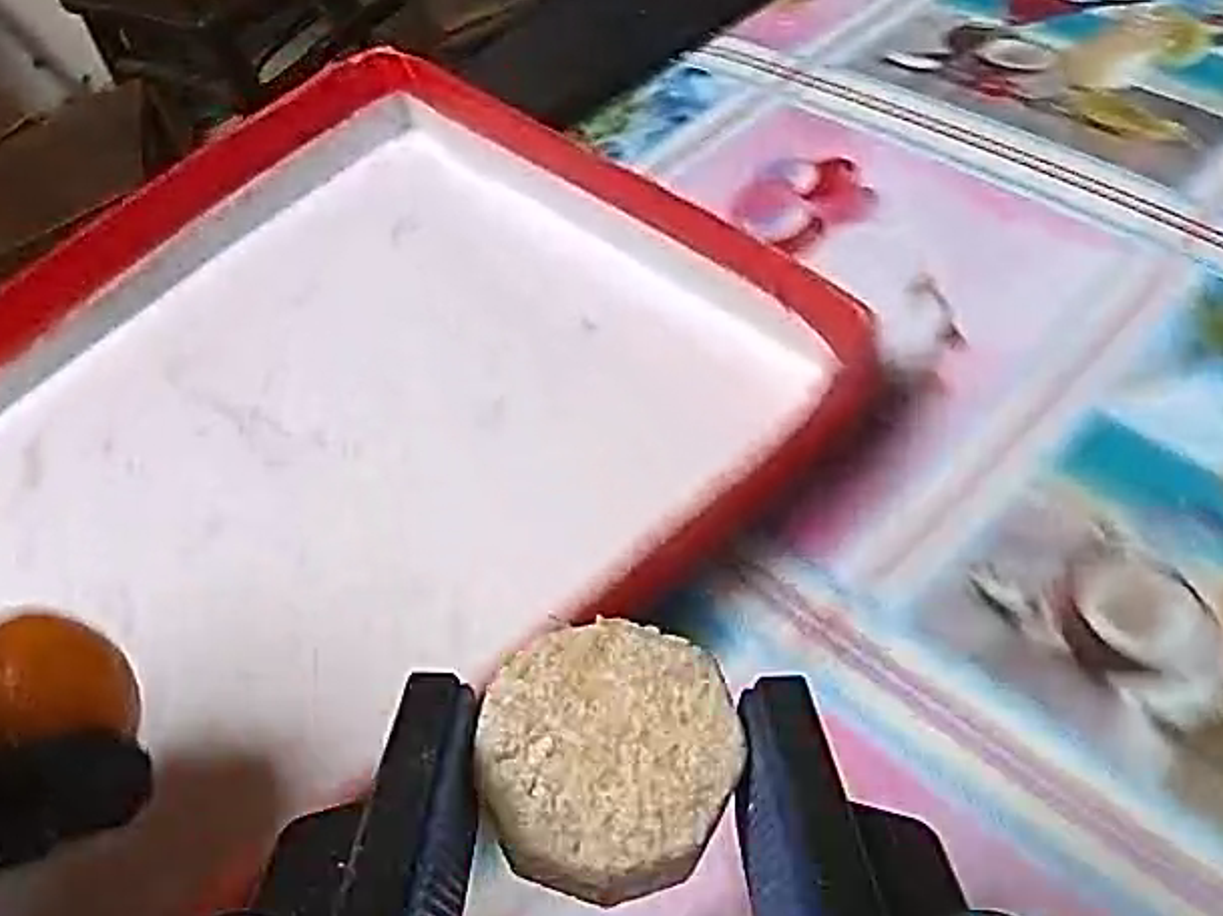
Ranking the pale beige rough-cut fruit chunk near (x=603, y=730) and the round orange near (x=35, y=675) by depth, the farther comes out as the round orange.
